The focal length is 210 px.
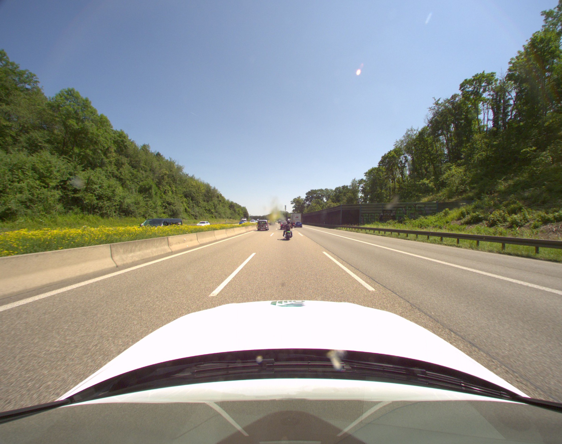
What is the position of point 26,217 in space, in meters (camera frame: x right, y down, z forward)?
(-30.47, -0.34, 24.79)

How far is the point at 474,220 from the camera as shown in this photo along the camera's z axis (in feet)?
75.0

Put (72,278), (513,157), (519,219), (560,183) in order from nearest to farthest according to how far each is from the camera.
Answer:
(72,278), (519,219), (560,183), (513,157)

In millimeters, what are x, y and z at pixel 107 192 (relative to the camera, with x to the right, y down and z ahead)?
(-32189, -5107, 38015)

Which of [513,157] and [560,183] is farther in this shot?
[513,157]

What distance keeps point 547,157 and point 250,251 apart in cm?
4497

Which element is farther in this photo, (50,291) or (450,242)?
(450,242)

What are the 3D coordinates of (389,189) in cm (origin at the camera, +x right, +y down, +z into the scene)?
(3984, -1189, 7987)

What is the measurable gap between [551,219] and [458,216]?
10217 mm

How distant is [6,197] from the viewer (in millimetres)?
24598

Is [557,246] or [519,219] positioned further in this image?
[519,219]

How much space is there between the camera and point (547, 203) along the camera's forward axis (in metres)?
19.5

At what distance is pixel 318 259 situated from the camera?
27.0 ft

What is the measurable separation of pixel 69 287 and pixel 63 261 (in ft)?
3.70

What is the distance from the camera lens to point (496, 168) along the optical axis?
36097 millimetres

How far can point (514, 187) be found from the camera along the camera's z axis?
2712 cm

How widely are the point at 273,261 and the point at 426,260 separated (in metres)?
5.70

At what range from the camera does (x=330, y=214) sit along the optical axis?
172 ft

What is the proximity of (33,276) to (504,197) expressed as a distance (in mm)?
38646

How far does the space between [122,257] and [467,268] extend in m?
11.6

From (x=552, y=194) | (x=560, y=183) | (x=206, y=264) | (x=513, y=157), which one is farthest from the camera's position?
(x=513, y=157)

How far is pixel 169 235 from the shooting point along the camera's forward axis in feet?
37.3

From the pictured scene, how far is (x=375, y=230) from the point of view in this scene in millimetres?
25419
